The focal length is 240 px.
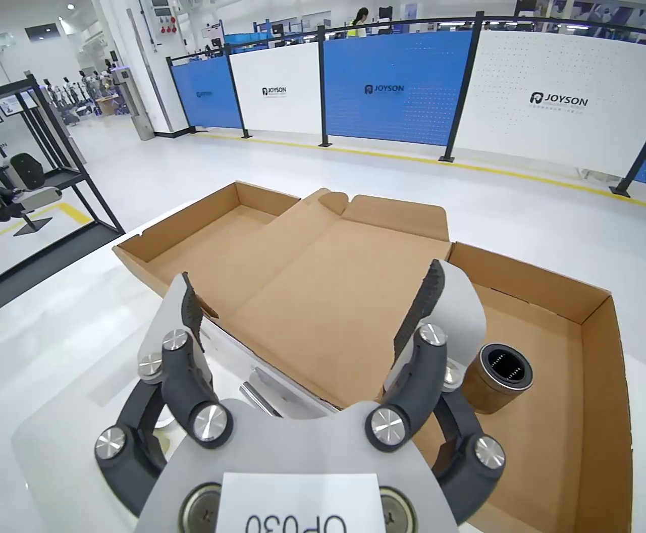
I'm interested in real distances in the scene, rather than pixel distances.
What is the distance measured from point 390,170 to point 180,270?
2219 mm

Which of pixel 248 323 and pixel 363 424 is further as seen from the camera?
pixel 248 323

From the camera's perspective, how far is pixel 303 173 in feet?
7.998

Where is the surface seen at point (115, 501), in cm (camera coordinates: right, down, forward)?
(-18.8, 24.1, 22.8)

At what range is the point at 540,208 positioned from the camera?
1604mm

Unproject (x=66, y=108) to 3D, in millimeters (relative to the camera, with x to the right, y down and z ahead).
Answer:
(-3959, -2517, 3894)

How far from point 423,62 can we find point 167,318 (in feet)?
9.081

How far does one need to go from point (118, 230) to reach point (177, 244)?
107.8 centimetres

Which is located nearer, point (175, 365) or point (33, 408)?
point (175, 365)

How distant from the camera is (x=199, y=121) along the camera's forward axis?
13.300 ft

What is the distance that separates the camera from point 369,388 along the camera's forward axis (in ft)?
0.765

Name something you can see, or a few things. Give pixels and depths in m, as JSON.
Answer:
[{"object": "cardboard box", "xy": [550, 348], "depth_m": 0.301}, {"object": "linear bearing", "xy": [497, 376], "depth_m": 0.222}]

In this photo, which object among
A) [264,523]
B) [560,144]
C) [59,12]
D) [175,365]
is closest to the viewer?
[264,523]

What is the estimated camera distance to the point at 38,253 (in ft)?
4.125

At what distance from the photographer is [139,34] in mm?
3358

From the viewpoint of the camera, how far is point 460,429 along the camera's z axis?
0.233 ft

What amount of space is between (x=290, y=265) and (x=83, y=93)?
5.808m

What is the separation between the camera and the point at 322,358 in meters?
0.266
